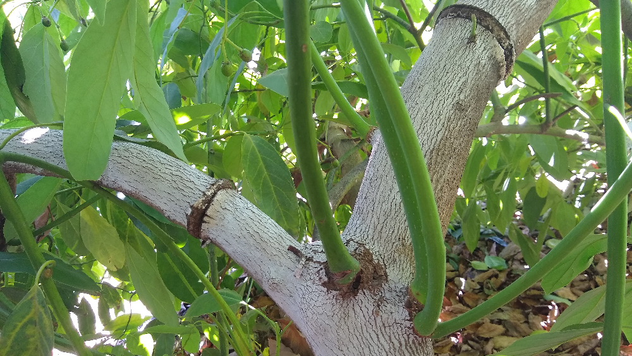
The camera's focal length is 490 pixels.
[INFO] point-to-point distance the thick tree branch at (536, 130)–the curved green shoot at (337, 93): 464 millimeters
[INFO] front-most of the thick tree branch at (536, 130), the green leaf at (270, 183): the green leaf
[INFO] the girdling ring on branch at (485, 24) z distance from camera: 512 millimeters
